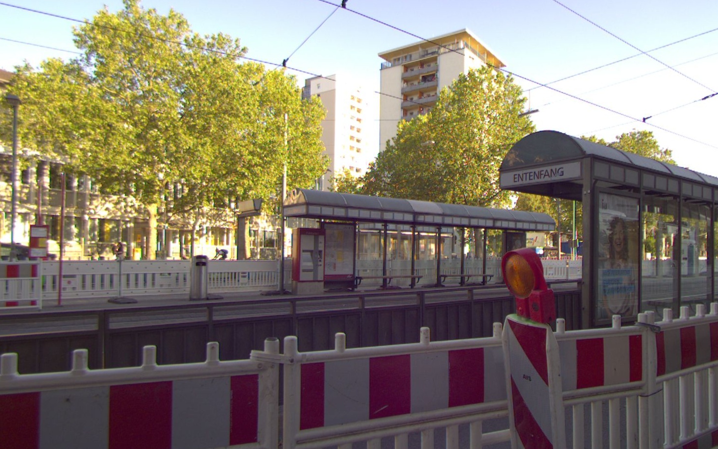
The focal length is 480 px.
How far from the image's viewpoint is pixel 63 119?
26.9 metres

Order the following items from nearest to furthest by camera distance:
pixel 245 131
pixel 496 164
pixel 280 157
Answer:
1. pixel 496 164
2. pixel 280 157
3. pixel 245 131

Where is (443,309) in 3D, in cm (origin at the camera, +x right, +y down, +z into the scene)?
(91, 87, 507)

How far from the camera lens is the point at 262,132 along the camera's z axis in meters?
33.3

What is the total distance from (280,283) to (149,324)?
631 centimetres

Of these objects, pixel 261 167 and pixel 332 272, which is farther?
pixel 261 167

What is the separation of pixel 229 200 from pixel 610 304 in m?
47.9

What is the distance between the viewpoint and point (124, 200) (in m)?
41.5

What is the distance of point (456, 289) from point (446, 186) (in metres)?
28.2

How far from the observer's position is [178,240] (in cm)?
4405

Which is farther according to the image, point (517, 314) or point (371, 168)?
point (371, 168)

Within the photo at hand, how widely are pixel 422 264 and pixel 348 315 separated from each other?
28.2 feet

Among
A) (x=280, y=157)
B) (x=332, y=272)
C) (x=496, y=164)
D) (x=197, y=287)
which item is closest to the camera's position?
(x=496, y=164)

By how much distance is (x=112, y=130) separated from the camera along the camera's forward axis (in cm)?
2798

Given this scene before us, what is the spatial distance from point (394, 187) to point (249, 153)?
23706 millimetres

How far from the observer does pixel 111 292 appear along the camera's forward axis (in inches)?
495

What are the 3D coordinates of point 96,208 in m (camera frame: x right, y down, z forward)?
(-20.72, -1.16, 39.45)

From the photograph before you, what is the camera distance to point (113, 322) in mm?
9342

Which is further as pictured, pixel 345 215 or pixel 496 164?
pixel 345 215

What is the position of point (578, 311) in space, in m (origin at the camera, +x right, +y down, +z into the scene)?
(3.03, 1.15, 6.46)

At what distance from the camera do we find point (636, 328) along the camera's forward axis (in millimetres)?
7159

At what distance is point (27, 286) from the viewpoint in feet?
38.5

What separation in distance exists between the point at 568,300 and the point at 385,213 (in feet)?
30.3
